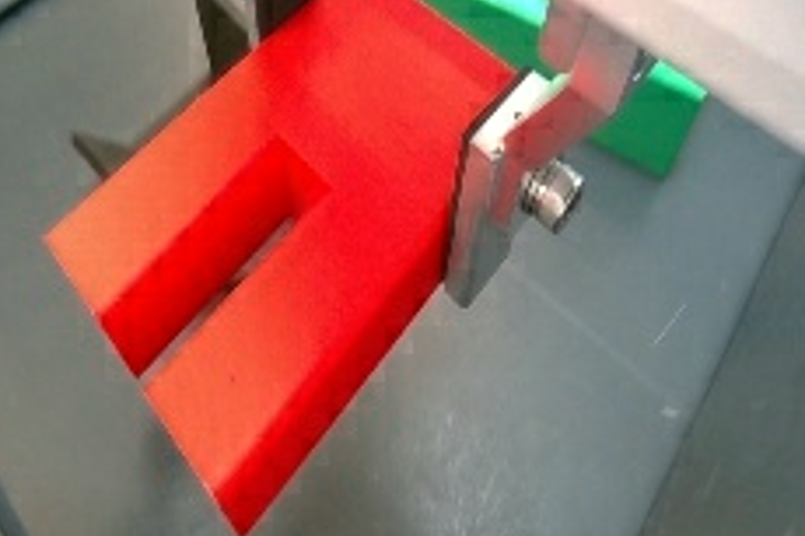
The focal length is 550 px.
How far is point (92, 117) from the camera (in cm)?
37.4
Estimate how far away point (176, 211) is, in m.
0.128
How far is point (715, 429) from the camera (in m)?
0.245
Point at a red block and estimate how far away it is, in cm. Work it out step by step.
Location: (348, 120)
Edges: (157, 133), (404, 323)
Apparent span = √((404 - 157)² + (323 - 133)²) = 312 px
True span ≈ 7.2 cm
Depth = focal length × true span / apparent span = 550 × 7.2 / 312 = 12.7 cm
